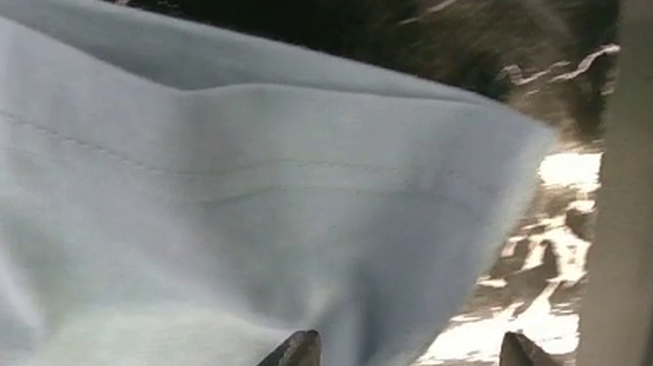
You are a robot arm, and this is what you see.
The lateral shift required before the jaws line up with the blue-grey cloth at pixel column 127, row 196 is 60 mm to the left.
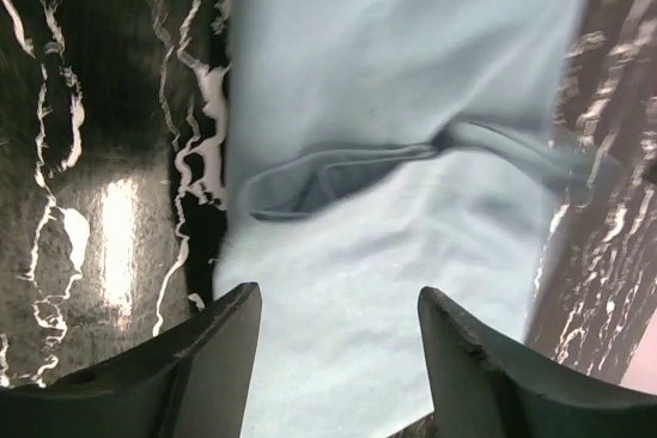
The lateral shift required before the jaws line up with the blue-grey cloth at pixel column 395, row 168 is 27 mm to the right.
